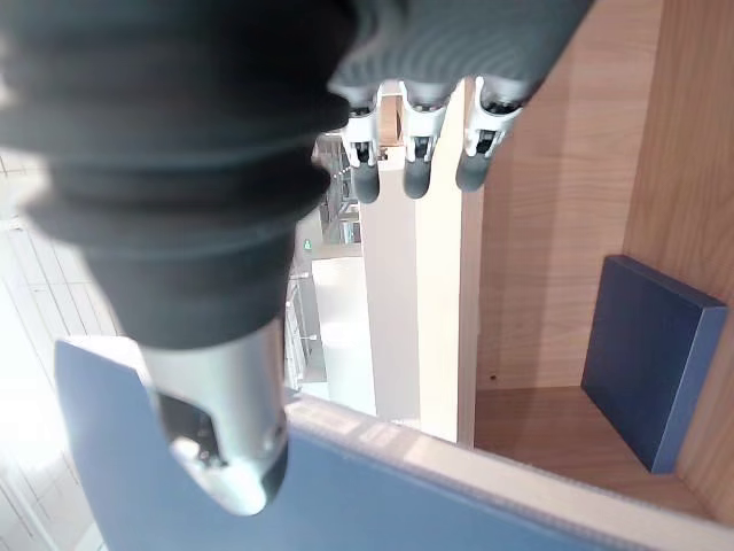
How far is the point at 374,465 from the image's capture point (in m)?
0.112

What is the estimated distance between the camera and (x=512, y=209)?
45.5 cm

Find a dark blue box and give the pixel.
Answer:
(648, 361)

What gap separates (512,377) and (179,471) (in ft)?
1.552

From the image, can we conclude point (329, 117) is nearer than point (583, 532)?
Yes

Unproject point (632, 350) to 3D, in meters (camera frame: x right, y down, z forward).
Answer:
(0.328, 0.067, 0.421)

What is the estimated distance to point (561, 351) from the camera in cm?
50.7

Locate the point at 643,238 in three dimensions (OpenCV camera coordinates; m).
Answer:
(0.344, -0.064, 0.425)

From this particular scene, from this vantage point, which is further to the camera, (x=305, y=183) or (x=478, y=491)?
(x=478, y=491)

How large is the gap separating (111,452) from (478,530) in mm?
205

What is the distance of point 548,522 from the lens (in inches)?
3.42

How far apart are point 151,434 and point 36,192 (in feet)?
0.536

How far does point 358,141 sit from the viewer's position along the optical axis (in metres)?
0.152

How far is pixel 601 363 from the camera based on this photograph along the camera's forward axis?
18.73 inches

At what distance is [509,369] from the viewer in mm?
522

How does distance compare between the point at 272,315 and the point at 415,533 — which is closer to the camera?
the point at 272,315

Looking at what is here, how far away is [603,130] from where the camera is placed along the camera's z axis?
1.380ft

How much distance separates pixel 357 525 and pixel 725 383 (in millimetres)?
406
